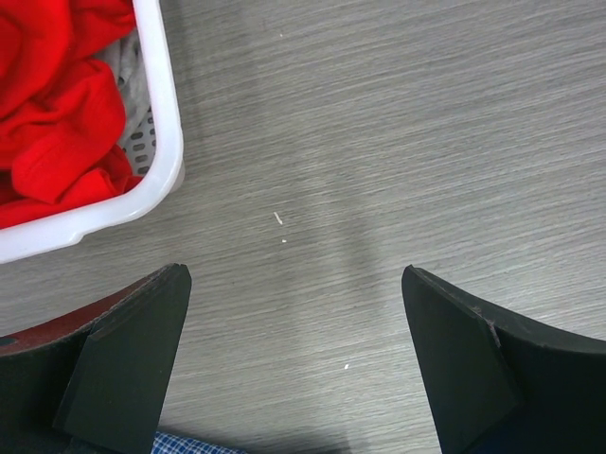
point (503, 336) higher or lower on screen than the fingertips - lower
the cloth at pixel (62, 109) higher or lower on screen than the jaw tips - higher
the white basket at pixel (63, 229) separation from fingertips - 12.2 cm
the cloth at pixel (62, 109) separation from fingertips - 17.9 cm
